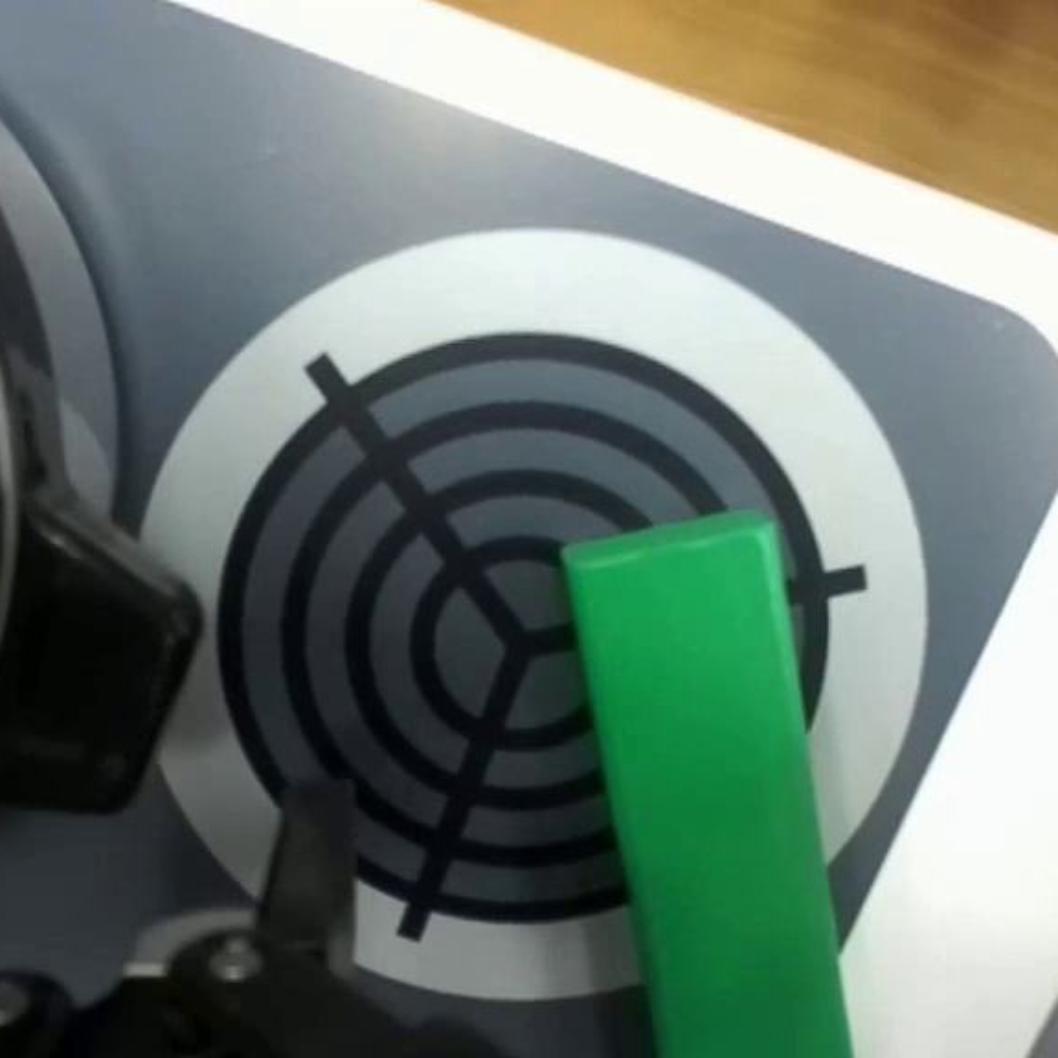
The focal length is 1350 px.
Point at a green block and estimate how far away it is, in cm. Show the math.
Pixel: (713, 807)
Edges: (616, 839), (816, 801)
Size in pixels = √((816 − 616)² + (839 − 801)²) = 204 px
Actual size ≈ 2.9 cm
Depth = focal length × actual size / size in pixels = 1350 × 2.9 / 204 = 19.2 cm
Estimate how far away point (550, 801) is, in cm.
21.1
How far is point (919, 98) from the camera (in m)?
0.66
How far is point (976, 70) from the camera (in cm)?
65.8
